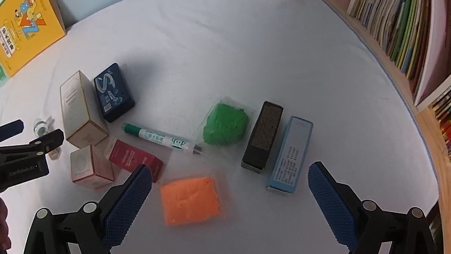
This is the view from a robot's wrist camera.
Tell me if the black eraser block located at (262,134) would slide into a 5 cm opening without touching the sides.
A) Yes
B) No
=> A)
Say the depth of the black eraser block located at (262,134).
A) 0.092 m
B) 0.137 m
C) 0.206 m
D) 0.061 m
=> C)
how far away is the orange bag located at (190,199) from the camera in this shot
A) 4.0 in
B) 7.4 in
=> B)
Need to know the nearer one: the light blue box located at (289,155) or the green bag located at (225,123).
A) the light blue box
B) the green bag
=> A)
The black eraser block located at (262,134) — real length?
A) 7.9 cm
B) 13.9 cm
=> A)
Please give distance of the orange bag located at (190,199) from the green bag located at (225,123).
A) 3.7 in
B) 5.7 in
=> A)
